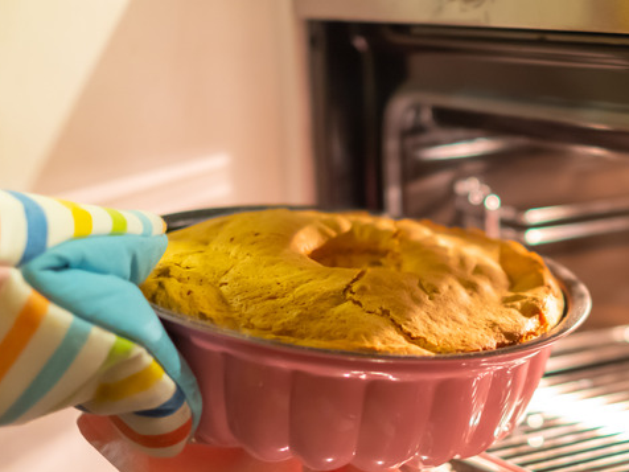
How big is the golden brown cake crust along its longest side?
about 24.1 cm
